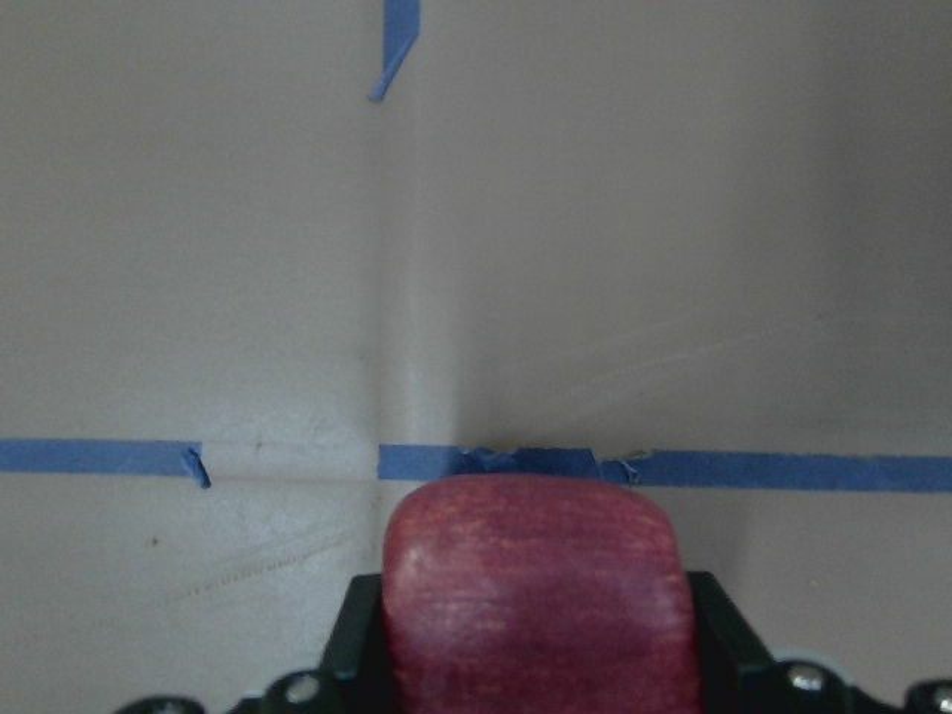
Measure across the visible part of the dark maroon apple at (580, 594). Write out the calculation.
True size: about 6.1 cm
Edges: (383, 594), (689, 594)
Apparent size = 689 - 383 = 306 px
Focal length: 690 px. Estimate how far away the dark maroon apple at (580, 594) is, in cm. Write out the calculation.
Depth = focal length * true size / apparent size = 690 * 6.1 / 306 = 13.8 cm
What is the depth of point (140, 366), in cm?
19.8
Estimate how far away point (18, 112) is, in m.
0.197
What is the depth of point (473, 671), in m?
0.129
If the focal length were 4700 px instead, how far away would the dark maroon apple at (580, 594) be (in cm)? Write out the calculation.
Depth = focal length * true size / apparent size = 4700 * 6.1 / 306 = 93.7 cm
